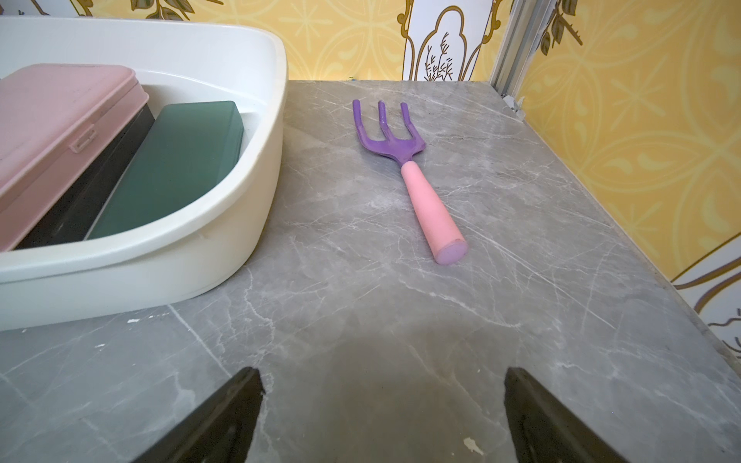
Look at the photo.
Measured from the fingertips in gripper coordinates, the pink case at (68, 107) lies 235 millimeters to the left, 79 millimeters up and 151 millimeters forward.
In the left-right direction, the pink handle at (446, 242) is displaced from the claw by 50 millimeters to the right.
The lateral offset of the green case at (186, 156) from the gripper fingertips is 160 millimeters to the left.
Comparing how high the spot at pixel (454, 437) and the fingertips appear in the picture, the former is lower.
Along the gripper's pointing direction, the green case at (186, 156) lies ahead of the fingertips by 156 millimeters.
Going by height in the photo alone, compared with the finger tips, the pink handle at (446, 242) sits higher.
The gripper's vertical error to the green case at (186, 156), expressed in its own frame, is 44 millimeters up.
